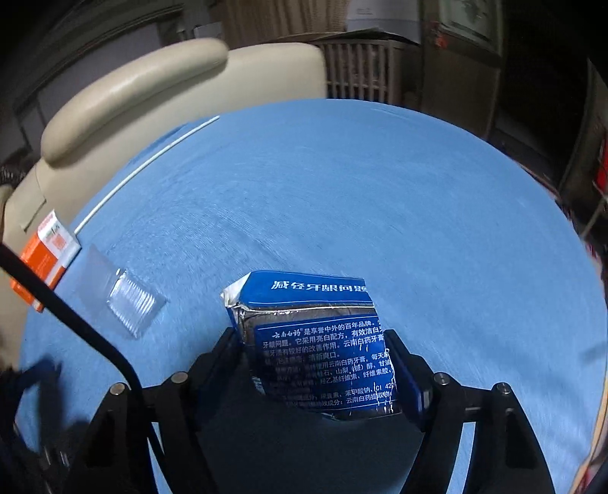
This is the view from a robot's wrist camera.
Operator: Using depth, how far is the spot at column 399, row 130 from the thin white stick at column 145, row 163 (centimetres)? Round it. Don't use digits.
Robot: forty-six centimetres
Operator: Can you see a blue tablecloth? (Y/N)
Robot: Y
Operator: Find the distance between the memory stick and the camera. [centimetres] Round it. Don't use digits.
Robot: no memory stick in this image
